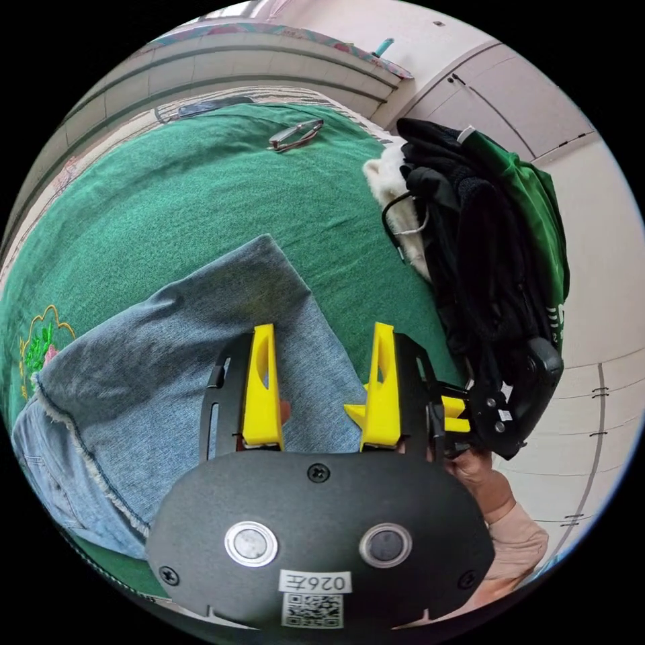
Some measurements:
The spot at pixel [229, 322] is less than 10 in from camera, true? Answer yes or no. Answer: yes
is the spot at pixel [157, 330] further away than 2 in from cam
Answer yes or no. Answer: yes
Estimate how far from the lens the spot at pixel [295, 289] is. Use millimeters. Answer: about 139 mm
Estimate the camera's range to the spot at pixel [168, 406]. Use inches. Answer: about 3.5 in
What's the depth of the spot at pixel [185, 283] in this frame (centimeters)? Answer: about 10.3 cm
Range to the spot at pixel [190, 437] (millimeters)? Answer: about 91 mm
